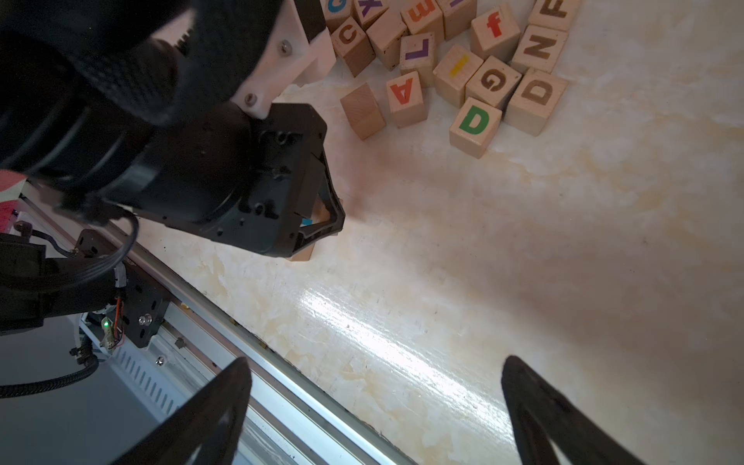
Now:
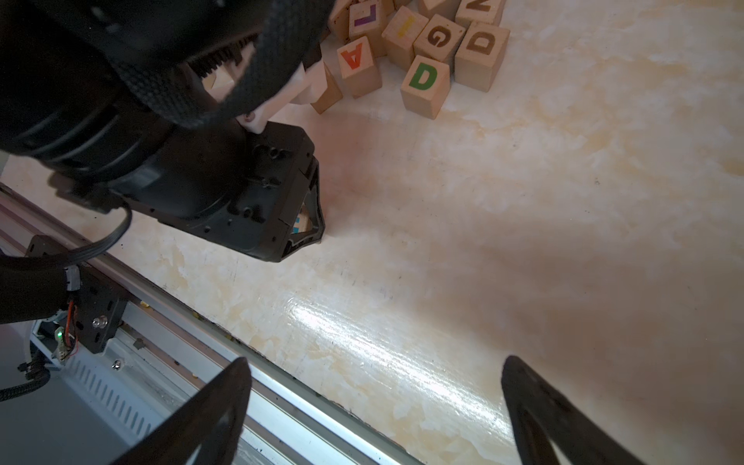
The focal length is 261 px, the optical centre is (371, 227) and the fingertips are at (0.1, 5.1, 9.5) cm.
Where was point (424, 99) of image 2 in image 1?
[473, 143]
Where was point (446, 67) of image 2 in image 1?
[499, 113]
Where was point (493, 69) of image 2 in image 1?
[547, 118]
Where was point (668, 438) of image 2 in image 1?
out of view
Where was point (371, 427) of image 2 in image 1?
[400, 451]
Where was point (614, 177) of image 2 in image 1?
[664, 239]
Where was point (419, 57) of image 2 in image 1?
[471, 100]
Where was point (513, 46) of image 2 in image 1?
[567, 91]
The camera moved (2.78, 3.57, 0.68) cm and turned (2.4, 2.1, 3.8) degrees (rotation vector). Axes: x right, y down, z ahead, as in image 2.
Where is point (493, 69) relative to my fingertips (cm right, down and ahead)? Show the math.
In image 1: (547, 118)
Lens distortion: small
Corrected for the turn = (547, 118) rotated by (-2.4, -2.1, -3.8) degrees = (524, 122)
Shift in y = 122 - 69 = 53 px
Pixels from centre = 122 - 227 = -105 px
Depth = (focal length · move down - pixels from centre · move ahead) / shift = (261 · 3.57 - (-105) · 0.68) / 53 = (931.77 - (-71.4)) / 53 = 1003.17 / 53 = 18.9 cm
Right of the camera ≈ 8.9 cm
Down from the camera ≈ -10.7 cm
Offset = (right, down, depth) - fingertips = (8.9, -10.7, 18.9) - (0.1, 5.1, 9.5) = (8.8, -15.8, 9.4) cm
Between the fingers? no
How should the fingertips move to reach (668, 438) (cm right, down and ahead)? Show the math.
In image 1: out of view, so can't triangulate
Estimated depth ≈ 15.8 cm
Right of the camera ≈ 18.0 cm
Down from the camera ≈ 11.9 cm
Offset = (right, down, depth) - fingertips = (18.0, 11.9, 15.8) - (0.1, 5.1, 9.5) = (17.9, 6.8, 6.3) cm
Between the fingers? no
